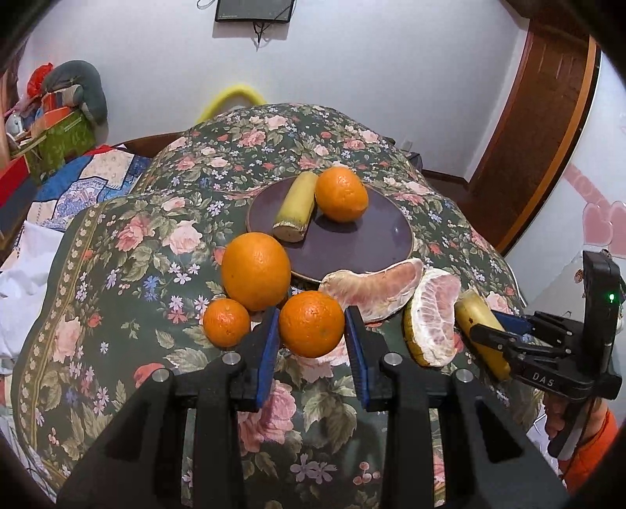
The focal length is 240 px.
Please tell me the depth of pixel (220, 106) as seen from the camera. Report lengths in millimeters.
1139 mm.

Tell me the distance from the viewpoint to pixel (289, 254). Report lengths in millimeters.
245 mm.

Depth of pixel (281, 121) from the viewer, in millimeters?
531 mm.

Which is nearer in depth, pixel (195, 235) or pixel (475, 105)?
Pixel (195, 235).

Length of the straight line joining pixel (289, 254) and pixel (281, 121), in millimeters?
437 mm.

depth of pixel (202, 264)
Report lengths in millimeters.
214 mm.

